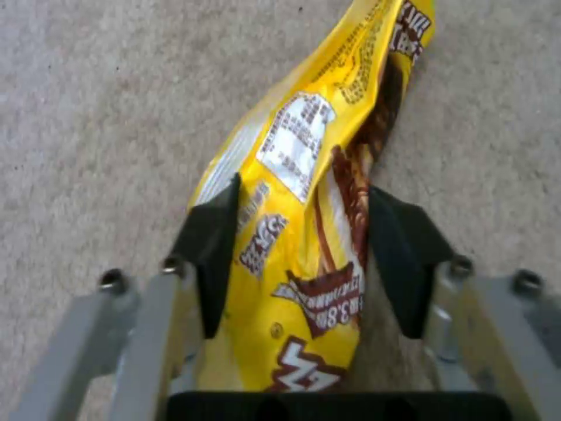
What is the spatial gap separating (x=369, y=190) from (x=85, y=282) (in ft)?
0.448

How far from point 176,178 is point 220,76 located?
0.166 ft

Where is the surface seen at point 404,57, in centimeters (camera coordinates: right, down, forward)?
(5.8, -5.4, 13.3)

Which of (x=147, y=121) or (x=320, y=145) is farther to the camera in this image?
(x=147, y=121)

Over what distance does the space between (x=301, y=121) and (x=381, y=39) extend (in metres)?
0.044

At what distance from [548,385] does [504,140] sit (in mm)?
110

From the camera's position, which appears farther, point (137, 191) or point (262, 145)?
point (137, 191)

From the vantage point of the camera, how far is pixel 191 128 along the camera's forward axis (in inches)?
6.13

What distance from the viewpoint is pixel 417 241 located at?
8.6 cm

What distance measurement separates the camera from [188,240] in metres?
0.088

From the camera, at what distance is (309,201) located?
0.107 m

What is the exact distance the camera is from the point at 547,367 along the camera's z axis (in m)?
0.055

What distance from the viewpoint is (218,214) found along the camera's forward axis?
97mm

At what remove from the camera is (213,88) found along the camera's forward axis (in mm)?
161

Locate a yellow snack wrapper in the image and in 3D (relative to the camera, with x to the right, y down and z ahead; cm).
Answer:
(304, 234), at (0.9, 0.7, 10.5)

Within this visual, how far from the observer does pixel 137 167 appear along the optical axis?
5.97 inches

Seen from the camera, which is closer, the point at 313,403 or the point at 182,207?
the point at 313,403

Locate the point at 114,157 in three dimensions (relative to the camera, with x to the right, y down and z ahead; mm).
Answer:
(-91, -21, 154)
